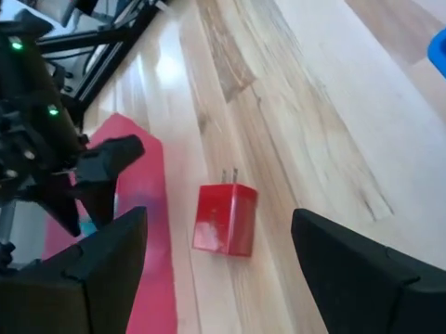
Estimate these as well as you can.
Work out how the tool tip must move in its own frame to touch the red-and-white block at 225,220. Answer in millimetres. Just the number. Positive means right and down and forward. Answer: [+15, +67, +114]
